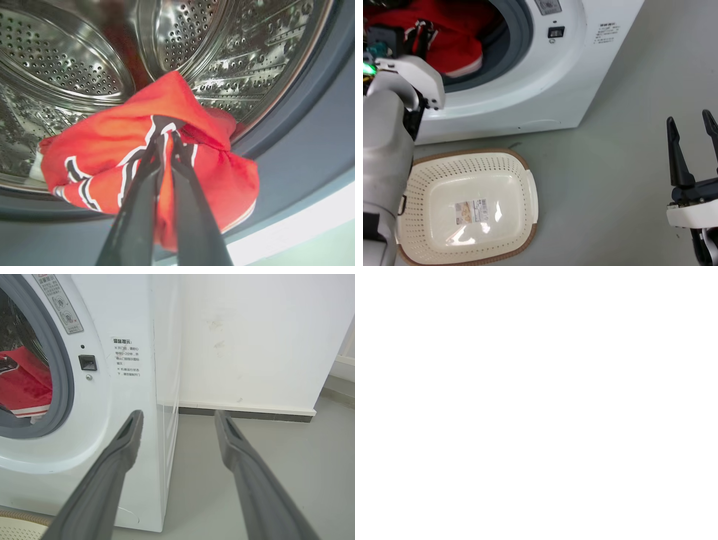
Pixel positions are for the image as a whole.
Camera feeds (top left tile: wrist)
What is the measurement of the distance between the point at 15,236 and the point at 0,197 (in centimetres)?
3.4

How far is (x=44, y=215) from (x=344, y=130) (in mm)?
253

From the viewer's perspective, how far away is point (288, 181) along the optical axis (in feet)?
0.545

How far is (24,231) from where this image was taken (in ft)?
0.449

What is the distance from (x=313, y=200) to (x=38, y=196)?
0.239 metres

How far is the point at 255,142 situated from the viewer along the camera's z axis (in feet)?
0.651

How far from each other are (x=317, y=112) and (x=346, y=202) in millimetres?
92

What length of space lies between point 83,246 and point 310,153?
0.703ft

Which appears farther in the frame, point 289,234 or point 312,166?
point 289,234

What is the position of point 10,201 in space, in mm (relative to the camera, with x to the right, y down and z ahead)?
(-139, 57, 142)

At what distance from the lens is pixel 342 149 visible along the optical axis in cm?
13.6

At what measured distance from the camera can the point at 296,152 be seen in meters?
0.166

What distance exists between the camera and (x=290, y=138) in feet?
0.563

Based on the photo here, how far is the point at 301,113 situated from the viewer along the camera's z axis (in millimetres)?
165

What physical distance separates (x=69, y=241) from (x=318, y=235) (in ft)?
0.863

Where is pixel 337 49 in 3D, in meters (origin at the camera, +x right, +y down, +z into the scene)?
(0.123, -0.064, 0.137)

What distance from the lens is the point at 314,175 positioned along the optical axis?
0.151 meters

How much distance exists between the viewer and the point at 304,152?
160mm

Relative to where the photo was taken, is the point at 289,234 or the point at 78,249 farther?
the point at 289,234

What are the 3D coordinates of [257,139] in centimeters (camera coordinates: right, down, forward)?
(8.5, 0.8, 19.7)

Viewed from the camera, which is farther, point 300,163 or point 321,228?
point 321,228
